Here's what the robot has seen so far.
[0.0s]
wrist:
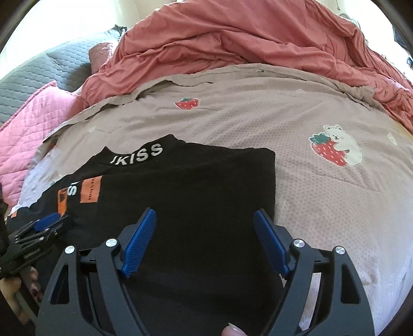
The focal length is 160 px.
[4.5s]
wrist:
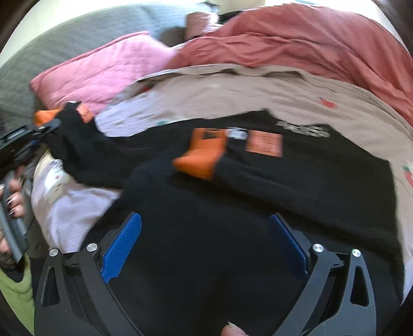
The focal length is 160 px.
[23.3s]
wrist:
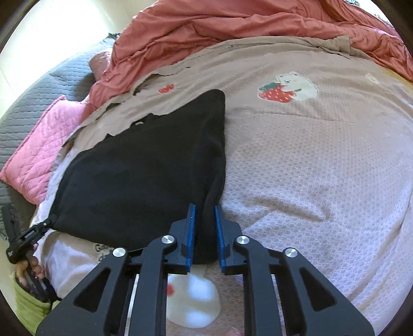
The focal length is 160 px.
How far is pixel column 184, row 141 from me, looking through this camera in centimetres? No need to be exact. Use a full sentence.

The distance from the camera to pixel column 184, row 141 is 18 cm.

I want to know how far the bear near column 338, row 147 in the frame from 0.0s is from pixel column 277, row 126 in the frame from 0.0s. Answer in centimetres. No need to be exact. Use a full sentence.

The distance separating the bear near column 338, row 147 in the frame from 0.0s and pixel column 277, row 126 in the frame from 0.0s is roughly 11 cm.

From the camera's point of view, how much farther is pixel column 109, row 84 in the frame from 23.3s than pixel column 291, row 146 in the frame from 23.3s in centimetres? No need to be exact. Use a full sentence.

The range offset of pixel column 109, row 84 in the frame from 23.3s beyond pixel column 291, row 146 in the frame from 23.3s is 38 cm.

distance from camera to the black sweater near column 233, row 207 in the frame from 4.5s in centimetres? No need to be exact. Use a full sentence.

Looking through the camera, the black sweater near column 233, row 207 in the frame from 4.5s is about 16 cm away.

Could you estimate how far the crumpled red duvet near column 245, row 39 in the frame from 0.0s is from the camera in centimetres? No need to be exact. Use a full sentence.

Looking through the camera, the crumpled red duvet near column 245, row 39 in the frame from 0.0s is about 34 cm away.

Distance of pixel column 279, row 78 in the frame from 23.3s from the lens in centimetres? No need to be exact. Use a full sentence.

Relative to the camera, pixel column 279, row 78 in the frame from 23.3s sits at a depth of 21 cm.

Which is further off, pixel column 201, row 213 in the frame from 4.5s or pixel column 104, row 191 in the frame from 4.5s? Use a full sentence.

Out of pixel column 201, row 213 in the frame from 4.5s and pixel column 104, row 191 in the frame from 4.5s, the one further from the camera is pixel column 104, row 191 in the frame from 4.5s.

